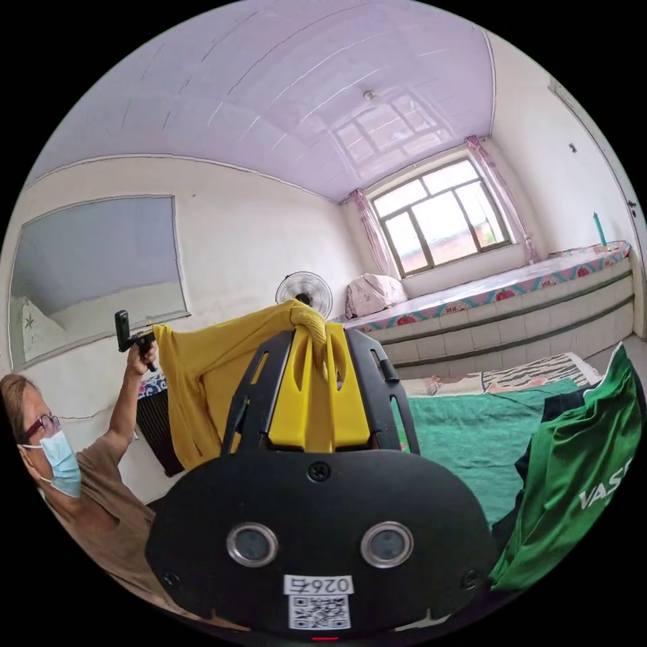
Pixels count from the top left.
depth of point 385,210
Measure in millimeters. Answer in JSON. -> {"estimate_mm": 4493}
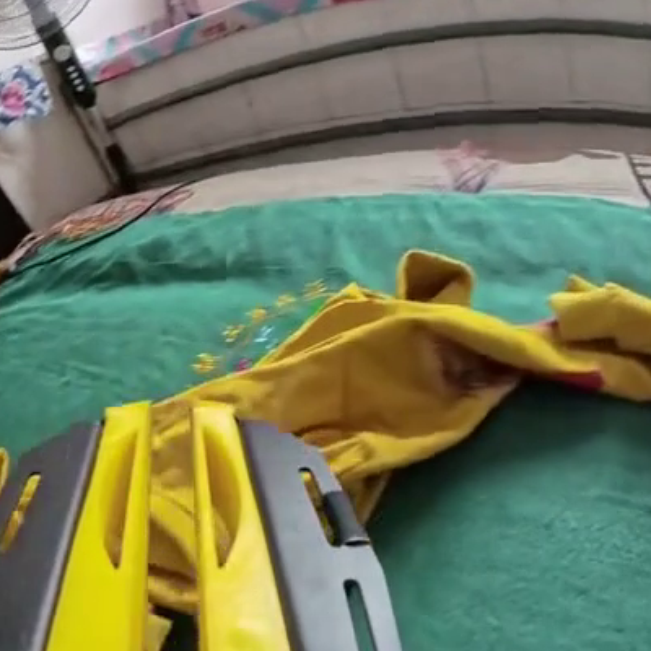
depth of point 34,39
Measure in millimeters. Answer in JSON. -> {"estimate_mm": 1420}
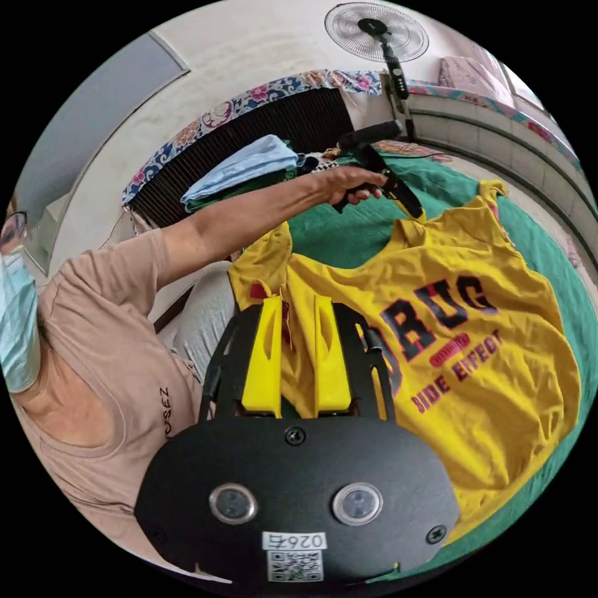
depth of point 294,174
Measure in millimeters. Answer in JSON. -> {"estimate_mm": 715}
